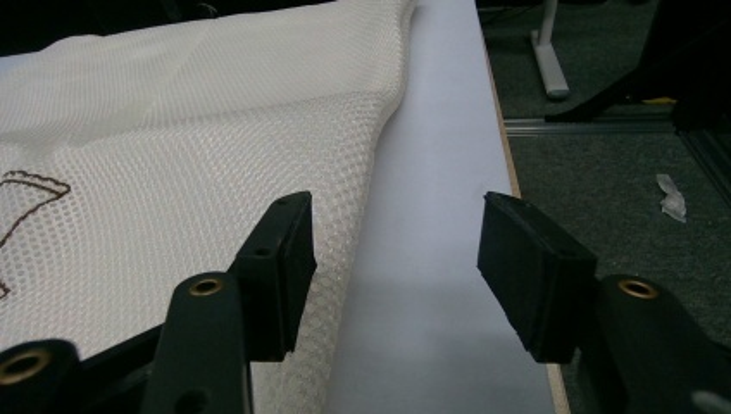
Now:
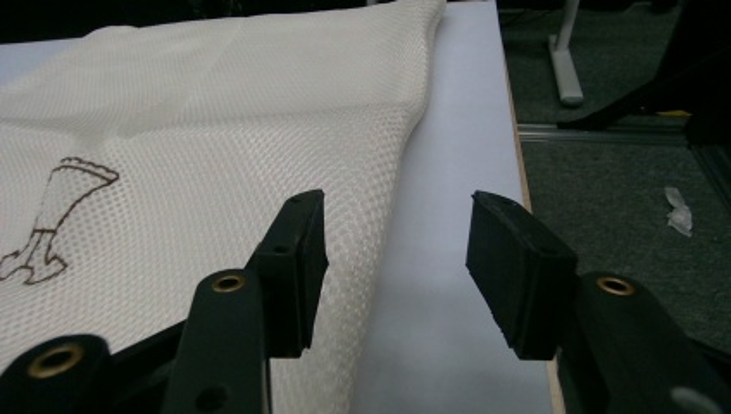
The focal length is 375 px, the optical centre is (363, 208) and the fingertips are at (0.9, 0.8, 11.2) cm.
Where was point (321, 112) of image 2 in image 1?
[287, 106]
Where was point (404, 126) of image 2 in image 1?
[376, 115]
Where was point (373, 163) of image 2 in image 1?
[340, 154]
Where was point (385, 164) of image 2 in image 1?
[354, 156]
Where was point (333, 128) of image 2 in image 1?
[296, 120]
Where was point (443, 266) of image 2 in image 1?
[428, 265]
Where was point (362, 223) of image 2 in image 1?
[327, 222]
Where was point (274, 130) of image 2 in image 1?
[234, 127]
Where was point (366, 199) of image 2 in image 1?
[332, 194]
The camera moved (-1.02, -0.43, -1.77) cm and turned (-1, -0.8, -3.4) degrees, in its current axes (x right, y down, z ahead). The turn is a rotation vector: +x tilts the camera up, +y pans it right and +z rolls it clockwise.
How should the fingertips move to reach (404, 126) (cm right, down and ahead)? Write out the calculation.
In image 1: (376, 115)
Lens distortion: small
With the camera's turn undone = (376, 115) rotated by (1, 0.8, 3.4) degrees = (387, 109)
Disparity in x = 387 - 404 = -17 px
Pixels from centre = 387 - 363 = 24 px
Depth = (focal length * move right - pixels from centre * move ahead) / disparity = (375 * (-1.02) - 24 * (-1.77)) / (-17) = (-382.5 - (-42.48)) / (-17) = -340.02 / (-17) = 20.0 cm
Right of the camera = (x - centre x) * depth / focal length = (404 - 363) * 20.0 / 375 = 2.2 cm
Down from the camera = (y - centre y) * depth / focal length = (126 - 208) * 20.0 / 375 = -4.4 cm
Offset = (right, down, depth) - fingertips = (2.2, -4.4, 20.0) - (0.9, 0.8, 11.2) = (1.3, -5.2, 8.8) cm
Between the fingers? no
